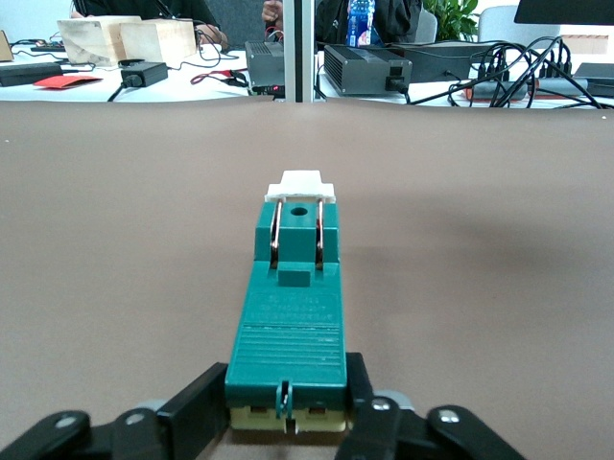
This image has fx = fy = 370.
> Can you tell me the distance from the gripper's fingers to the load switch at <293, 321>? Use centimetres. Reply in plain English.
The load switch at <293, 321> sits 3.4 cm from the gripper's fingertips.
